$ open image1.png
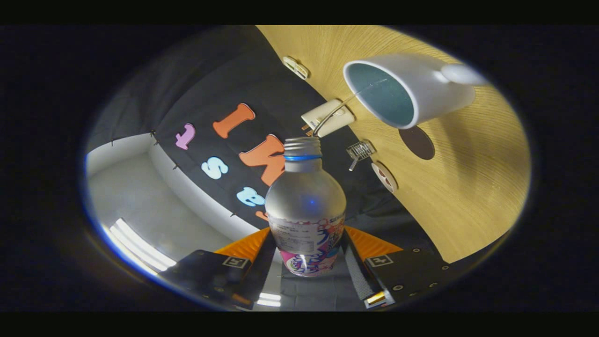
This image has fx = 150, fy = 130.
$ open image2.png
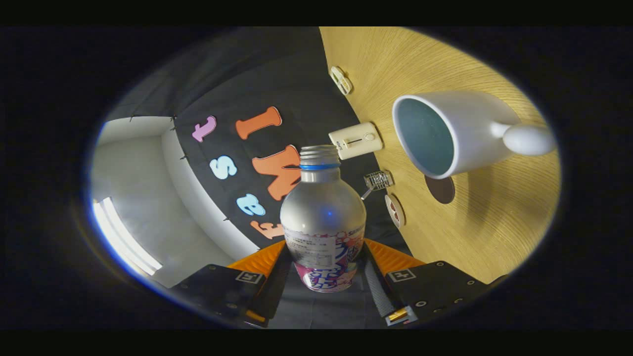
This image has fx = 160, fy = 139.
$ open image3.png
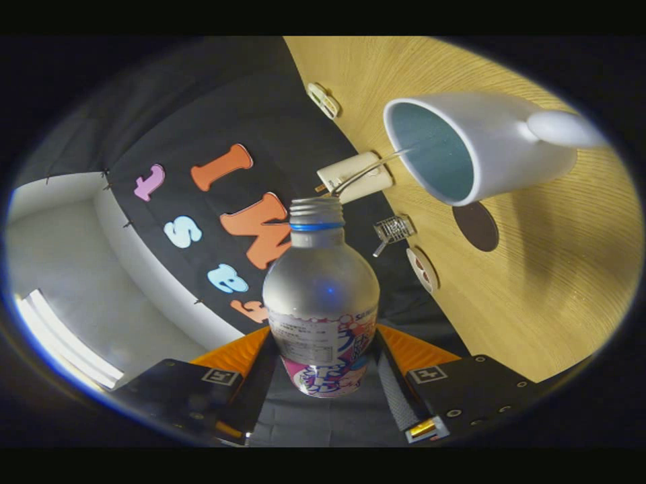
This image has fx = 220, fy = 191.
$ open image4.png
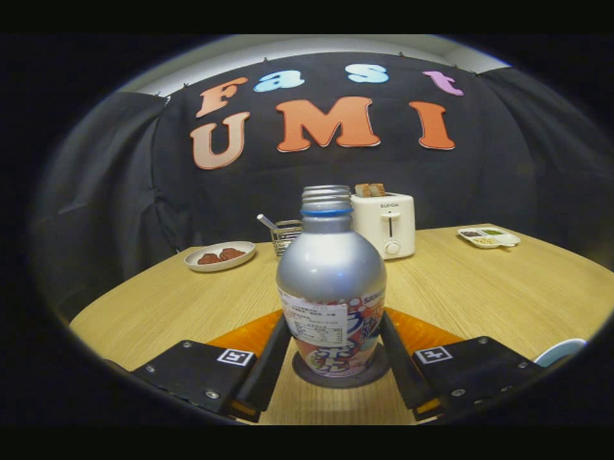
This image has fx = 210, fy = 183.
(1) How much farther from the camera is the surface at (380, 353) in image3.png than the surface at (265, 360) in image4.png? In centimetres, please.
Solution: 2.9cm
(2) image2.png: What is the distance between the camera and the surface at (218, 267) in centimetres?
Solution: 7.3cm
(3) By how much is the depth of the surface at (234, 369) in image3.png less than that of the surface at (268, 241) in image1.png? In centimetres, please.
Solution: 4.0cm
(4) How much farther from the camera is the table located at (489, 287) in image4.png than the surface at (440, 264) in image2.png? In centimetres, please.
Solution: 12.9cm
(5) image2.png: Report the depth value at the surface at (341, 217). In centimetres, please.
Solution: 9.6cm
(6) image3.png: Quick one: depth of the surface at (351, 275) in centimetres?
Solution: 9.9cm
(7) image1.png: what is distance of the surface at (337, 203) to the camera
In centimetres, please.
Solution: 10.2cm
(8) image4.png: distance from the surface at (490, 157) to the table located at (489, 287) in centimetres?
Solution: 72.0cm
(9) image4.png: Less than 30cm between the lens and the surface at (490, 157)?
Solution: no
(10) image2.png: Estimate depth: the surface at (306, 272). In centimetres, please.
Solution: 11.4cm
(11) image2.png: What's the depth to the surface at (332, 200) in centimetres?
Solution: 9.8cm
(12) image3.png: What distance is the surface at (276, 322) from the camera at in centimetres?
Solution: 10.3cm
